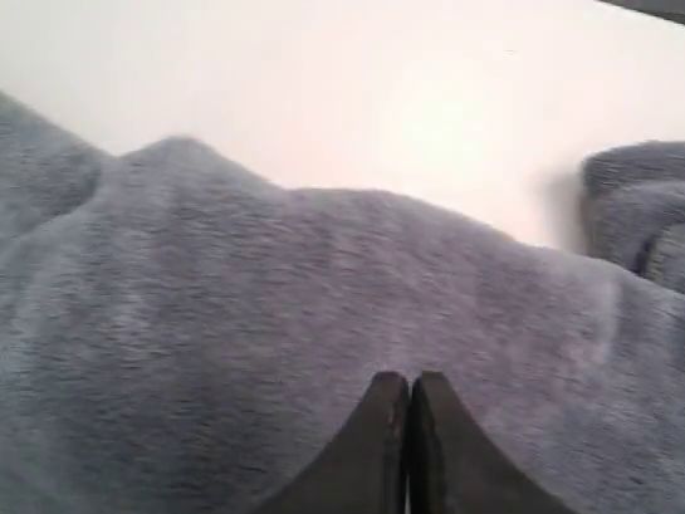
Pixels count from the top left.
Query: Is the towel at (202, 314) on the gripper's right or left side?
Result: left
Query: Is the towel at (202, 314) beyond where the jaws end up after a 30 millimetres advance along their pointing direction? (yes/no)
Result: yes
